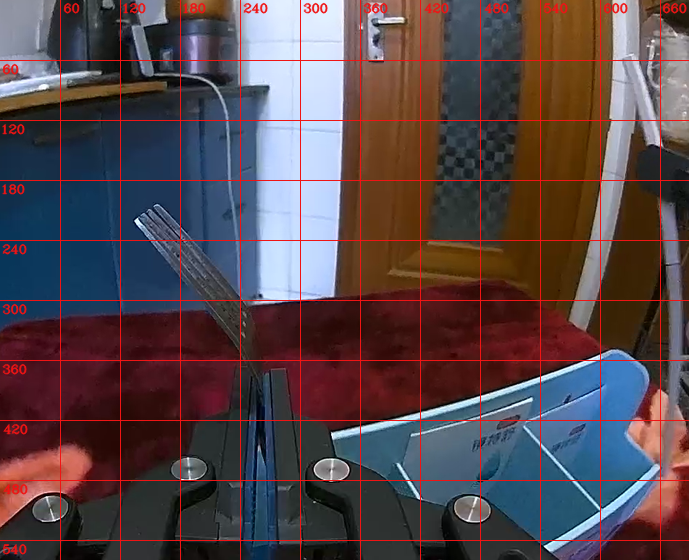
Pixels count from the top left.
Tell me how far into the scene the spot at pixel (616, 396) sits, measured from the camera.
0.187 m
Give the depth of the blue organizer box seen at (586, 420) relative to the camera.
0.197 m
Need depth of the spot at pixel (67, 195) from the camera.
0.630 m
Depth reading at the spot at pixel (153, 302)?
0.959 m
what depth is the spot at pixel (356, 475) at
0.080 m
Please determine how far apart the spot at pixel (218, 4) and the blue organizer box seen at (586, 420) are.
1.352 m
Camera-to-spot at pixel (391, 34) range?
1.143 m
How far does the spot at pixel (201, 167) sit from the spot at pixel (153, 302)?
0.366 m
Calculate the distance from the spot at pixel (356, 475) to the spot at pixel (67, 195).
0.736 m
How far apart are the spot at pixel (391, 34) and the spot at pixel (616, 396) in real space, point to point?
1.215 m
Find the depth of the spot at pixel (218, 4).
1.104 m
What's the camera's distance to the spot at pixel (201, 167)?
1.070 m
